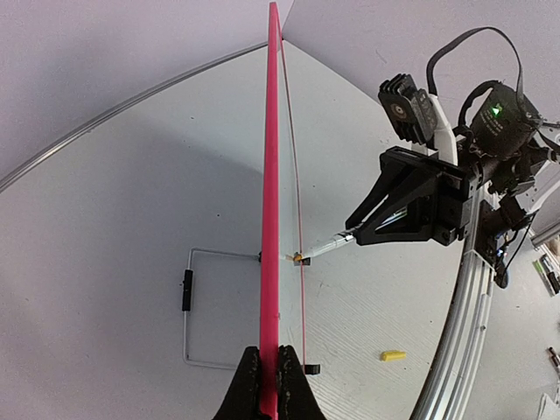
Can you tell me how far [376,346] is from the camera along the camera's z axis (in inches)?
15.73

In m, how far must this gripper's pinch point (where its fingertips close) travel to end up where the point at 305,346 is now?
0.32

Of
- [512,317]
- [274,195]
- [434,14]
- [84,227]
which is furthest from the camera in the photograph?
[434,14]

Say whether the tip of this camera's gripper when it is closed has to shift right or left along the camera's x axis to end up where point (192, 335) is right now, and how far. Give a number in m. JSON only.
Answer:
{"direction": "left", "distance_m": 0.100}

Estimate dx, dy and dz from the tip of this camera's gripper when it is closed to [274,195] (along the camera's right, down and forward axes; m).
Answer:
(0.000, -0.055, 0.022)

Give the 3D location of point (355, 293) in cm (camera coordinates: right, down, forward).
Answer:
(12.9, 13.9, 43.8)

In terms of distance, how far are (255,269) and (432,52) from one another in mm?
685

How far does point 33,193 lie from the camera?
35.3cm

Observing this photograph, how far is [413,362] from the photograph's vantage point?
40.1 centimetres

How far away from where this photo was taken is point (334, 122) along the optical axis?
653 mm

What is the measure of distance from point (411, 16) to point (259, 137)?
519mm

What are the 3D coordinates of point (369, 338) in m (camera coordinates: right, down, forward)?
(0.147, 0.202, 0.404)

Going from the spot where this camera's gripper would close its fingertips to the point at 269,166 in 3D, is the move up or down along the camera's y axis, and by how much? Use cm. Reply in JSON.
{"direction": "up", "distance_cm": 6.7}

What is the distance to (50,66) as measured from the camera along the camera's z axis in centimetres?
32.5

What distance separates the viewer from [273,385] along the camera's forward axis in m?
0.08

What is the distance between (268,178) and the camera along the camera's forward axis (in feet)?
0.39

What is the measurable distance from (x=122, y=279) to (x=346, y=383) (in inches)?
13.25

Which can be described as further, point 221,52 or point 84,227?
point 221,52

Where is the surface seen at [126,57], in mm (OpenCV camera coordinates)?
(-263, -265, 448)

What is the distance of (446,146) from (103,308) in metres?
0.41

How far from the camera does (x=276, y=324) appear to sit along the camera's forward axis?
90mm

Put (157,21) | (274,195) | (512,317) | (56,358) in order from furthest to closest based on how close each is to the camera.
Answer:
(512,317) > (157,21) > (56,358) > (274,195)

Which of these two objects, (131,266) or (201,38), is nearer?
(131,266)

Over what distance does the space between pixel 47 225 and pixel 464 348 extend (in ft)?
2.37

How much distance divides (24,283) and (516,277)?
1023 mm

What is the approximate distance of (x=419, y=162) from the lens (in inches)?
9.41

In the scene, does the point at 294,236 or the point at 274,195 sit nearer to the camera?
the point at 274,195
